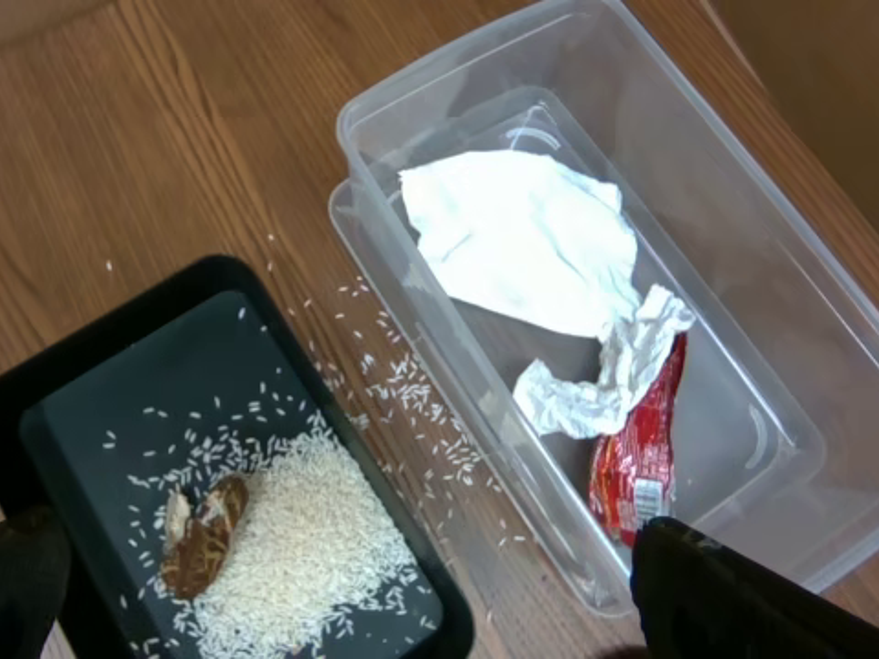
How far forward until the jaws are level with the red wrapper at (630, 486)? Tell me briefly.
Roughly 210 mm.
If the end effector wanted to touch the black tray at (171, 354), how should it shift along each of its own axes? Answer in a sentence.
It's 118 mm left, 110 mm down and 268 mm forward.
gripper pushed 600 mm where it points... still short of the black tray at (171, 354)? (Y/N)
N.
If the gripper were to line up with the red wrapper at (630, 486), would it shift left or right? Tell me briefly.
Right, as far as I can tell.
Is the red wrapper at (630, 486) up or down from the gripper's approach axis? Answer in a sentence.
Move down.
